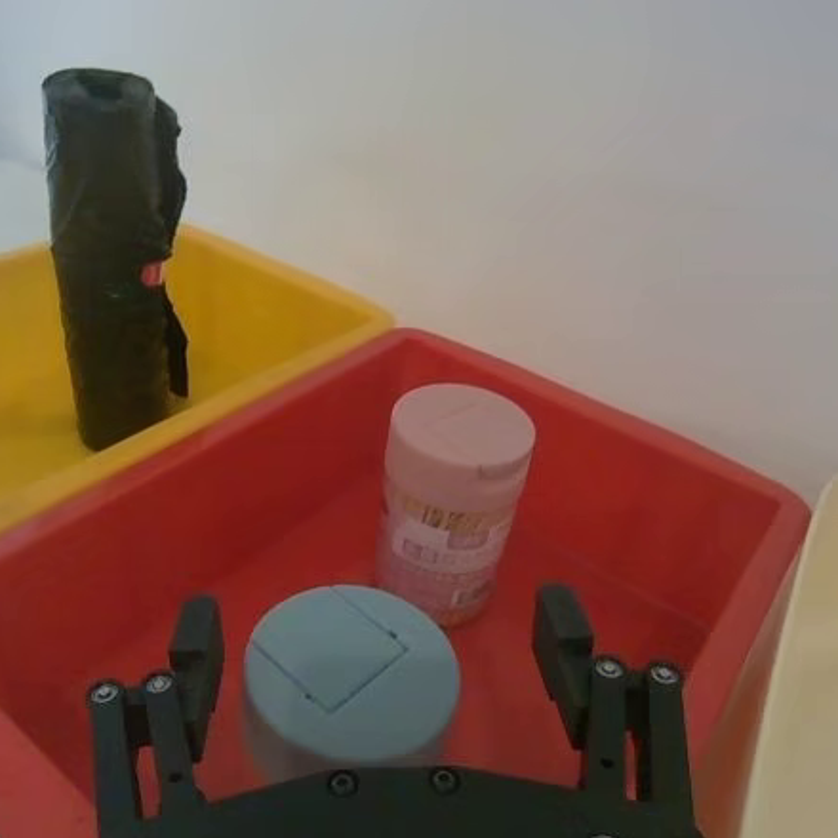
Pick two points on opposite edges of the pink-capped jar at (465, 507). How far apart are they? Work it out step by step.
Physical size ~ 4.6 cm
Endpoints: (383, 489), (513, 518)
Apparent size = sqrt((513 - 383)**2 + (518 - 489)**2) = 133 px
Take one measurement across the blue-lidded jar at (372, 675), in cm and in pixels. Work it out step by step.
Physical size ~ 4.8 cm
Endpoints: (244, 675), (458, 675)
Apparent size = 458 - 244 = 214 px
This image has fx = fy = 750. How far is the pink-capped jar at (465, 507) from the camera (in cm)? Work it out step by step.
Distance = focal length * physical size / apparent size = 750 * 4.6 / 133 = 25.9 cm
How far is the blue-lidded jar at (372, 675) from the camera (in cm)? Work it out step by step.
Distance = focal length * physical size / apparent size = 750 * 4.8 / 214 = 16.8 cm
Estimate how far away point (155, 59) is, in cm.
52.5
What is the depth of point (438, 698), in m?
0.163
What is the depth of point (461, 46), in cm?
36.2
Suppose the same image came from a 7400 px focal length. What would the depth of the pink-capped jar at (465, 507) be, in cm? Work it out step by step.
Distance = focal length * physical size / apparent size = 7400 * 4.6 / 133 = 255.9 cm
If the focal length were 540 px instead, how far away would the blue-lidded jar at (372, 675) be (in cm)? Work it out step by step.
Distance = focal length * physical size / apparent size = 540 * 4.8 / 214 = 12.1 cm
